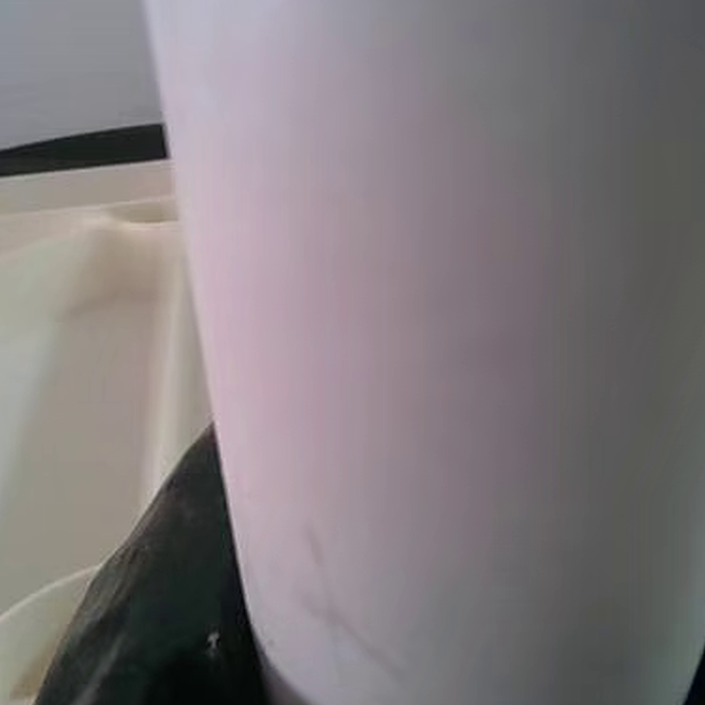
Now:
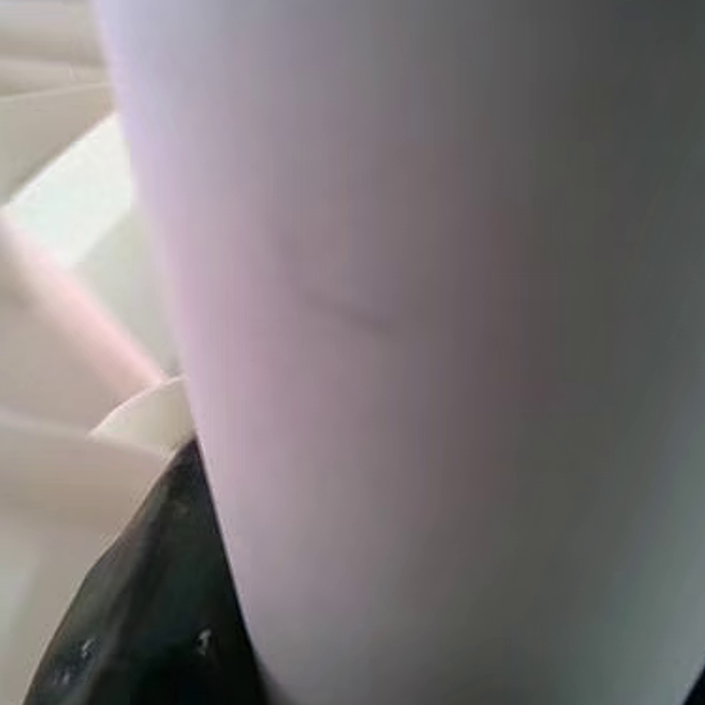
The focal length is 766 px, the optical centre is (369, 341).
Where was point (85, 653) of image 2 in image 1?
on the gripper
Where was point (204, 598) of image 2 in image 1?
on the gripper
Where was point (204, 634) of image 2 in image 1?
on the gripper
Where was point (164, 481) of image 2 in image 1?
on the gripper
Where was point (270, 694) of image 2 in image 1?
on the gripper
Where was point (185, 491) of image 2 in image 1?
on the gripper
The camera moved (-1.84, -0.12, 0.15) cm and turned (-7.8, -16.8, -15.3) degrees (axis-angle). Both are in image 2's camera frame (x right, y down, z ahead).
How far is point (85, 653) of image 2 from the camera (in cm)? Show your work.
Match in image 1: it moves with the camera, so can't triangulate
Estimated depth ≈ 5.8 cm
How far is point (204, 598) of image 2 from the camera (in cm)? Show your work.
Match in image 1: it moves with the camera, so can't triangulate
Estimated depth ≈ 6.1 cm
